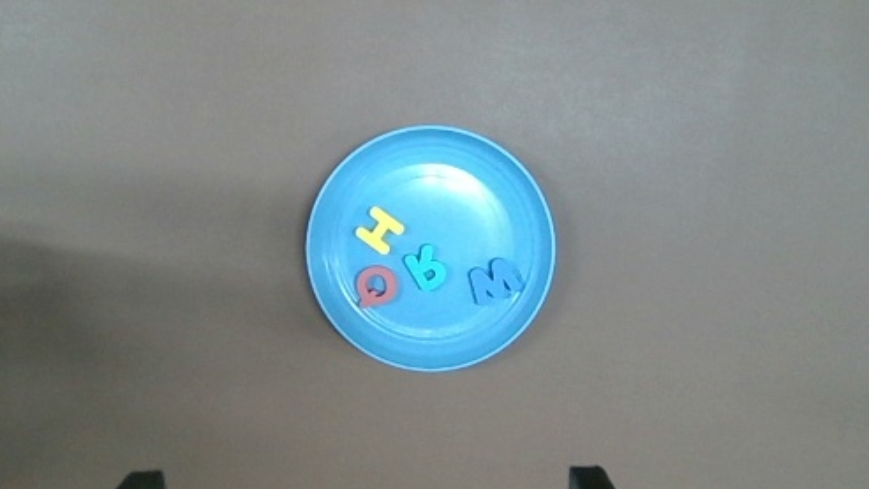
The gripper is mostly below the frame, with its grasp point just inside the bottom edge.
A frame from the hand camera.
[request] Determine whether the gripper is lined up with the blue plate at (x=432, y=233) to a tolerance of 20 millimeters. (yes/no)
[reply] No
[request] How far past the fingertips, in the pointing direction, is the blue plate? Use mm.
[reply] 401 millimeters
